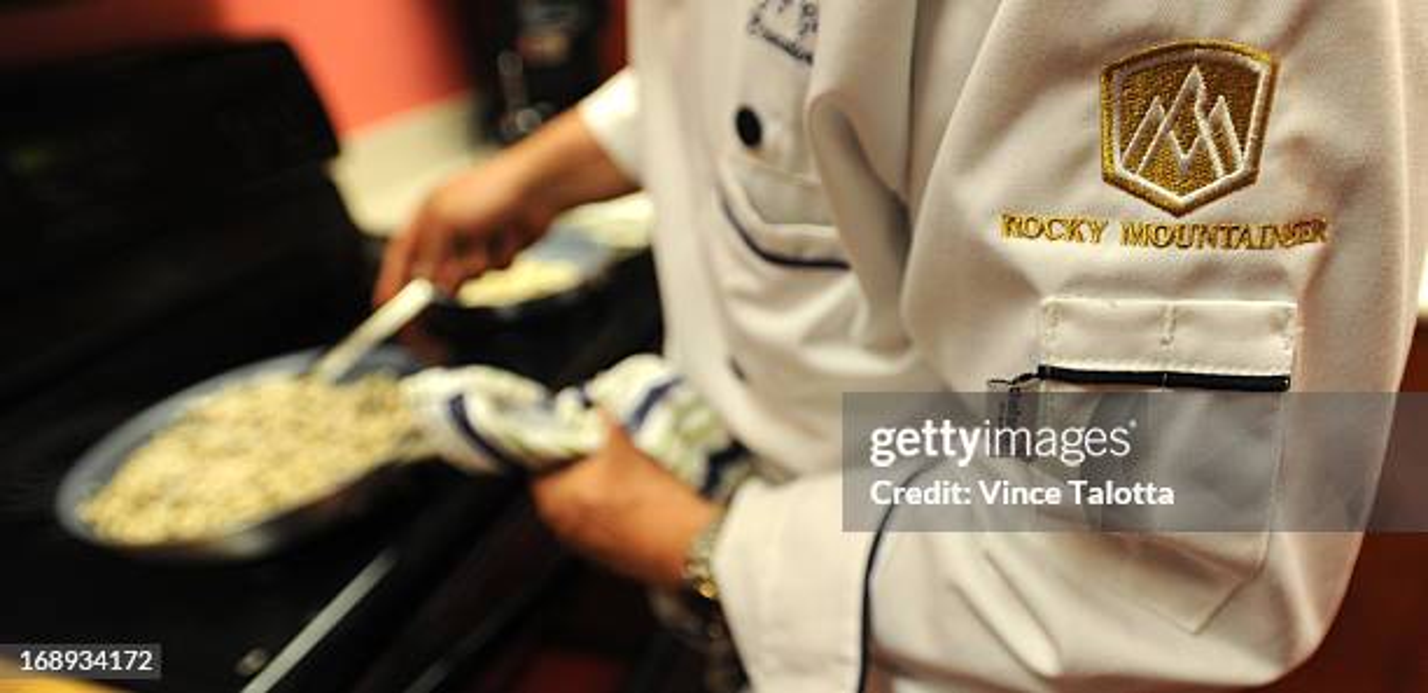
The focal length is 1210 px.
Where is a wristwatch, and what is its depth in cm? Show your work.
Position in the image: (703, 563)
Edge pixels: (698, 596), (710, 521)
Span in the image = √((710 − 698)² + (596 − 521)²) = 76 px
True span ≈ 4.6 cm
Depth = focal length × true span / span in the image = 1210 × 4.6 / 76 = 73.2 cm
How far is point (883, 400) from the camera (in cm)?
73.0
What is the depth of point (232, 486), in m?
0.866
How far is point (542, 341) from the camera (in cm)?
103.8
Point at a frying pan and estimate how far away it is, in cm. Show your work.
Position in the image: (236, 537)
Edge pixels: (54, 509), (400, 467)
Span in the image = √((400 − 54)² + (509 − 467)²) = 349 px
True span ≈ 23.3 cm
Depth = focal length × true span / span in the image = 1210 × 23.3 / 349 = 80.8 cm
